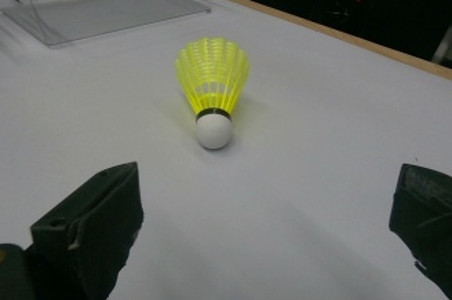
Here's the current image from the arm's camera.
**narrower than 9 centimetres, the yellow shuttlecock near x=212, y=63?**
Yes

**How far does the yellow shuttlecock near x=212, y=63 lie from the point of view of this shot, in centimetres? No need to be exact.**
Roughly 24 centimetres

